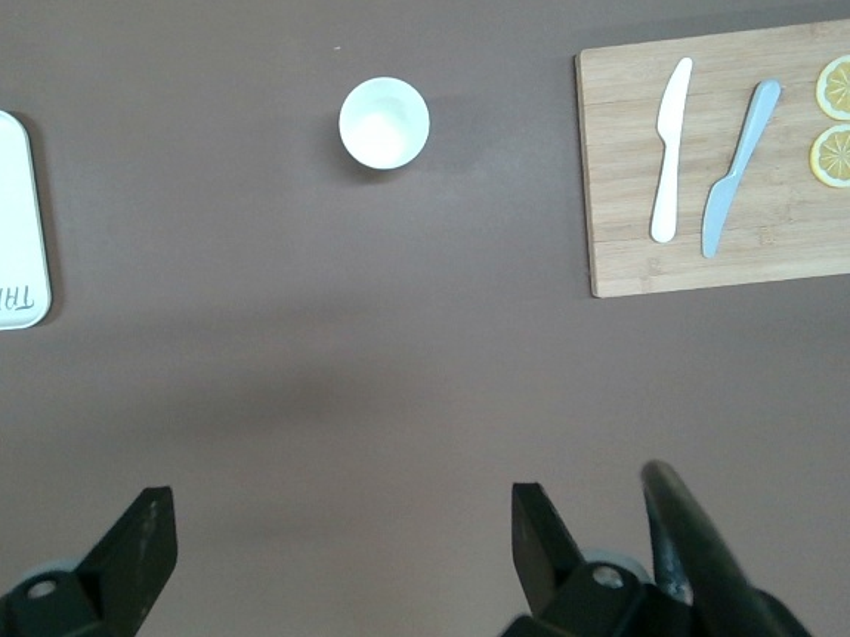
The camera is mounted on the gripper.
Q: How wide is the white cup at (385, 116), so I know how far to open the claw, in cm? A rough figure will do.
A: ~8 centimetres
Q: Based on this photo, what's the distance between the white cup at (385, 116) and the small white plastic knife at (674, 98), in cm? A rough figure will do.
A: ~28 centimetres
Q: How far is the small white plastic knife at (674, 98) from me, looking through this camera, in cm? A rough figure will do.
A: ~54 centimetres
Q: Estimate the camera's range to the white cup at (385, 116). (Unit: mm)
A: ~525 millimetres
